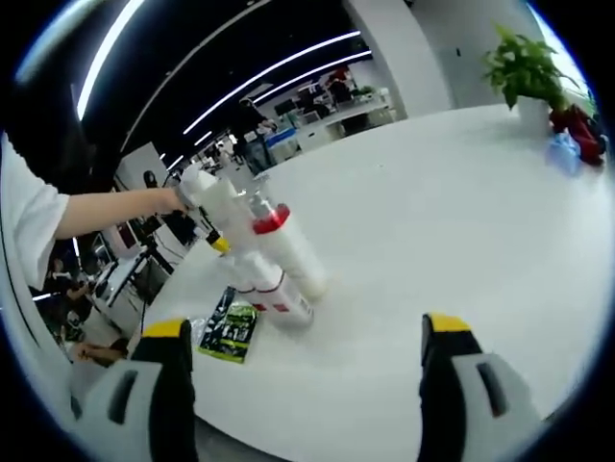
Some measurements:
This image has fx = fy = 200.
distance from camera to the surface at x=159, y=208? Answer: 34.0 cm
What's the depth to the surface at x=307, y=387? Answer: 16.1 cm
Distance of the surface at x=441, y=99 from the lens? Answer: 174.4 cm
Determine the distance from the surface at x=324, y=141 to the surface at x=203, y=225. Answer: 214.3 cm
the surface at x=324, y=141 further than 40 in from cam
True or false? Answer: True
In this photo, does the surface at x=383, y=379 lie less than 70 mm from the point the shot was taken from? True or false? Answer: False
